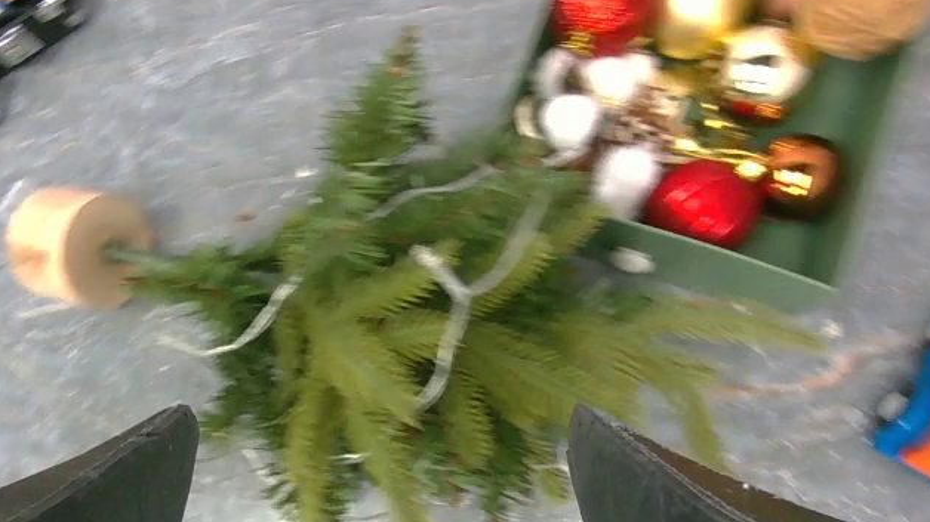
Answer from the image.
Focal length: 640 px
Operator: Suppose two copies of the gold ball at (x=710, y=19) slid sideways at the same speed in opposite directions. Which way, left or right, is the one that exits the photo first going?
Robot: Right
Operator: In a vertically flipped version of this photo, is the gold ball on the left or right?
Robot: Right
